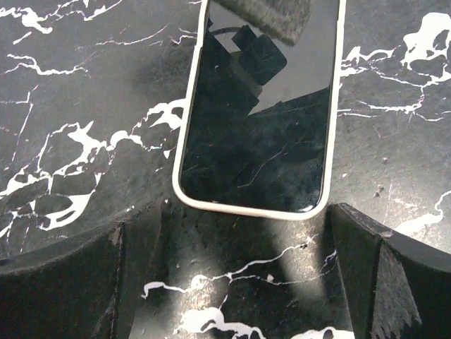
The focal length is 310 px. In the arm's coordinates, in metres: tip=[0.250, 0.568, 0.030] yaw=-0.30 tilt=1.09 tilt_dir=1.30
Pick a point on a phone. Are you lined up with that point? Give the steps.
Phone: at (256, 141)
Going straight down, the gripper lands at: (245, 209)
Offset right in the picture ~ 0.006 m
Offset up in the picture ~ 0.034 m
Picture right, in the arm's axes = (cos(yaw), sin(yaw)) = (cos(-0.30), sin(-0.30)) = (0.955, -0.296)
Picture up, in the arm's axes = (-sin(yaw), cos(yaw)) = (0.296, 0.955)
Move = offset right * picture right + offset up * picture up = 0.006 * (0.955, -0.296) + 0.034 * (0.296, 0.955) = (0.016, 0.031) m
Target = tip + move = (0.250, 0.568) + (0.016, 0.031) = (0.266, 0.599) m
Distance to move = sqrt(0.016**2 + 0.031**2) = 0.035 m
Lined up (within 0.02 m)? 0.035 >= 0.02, so no
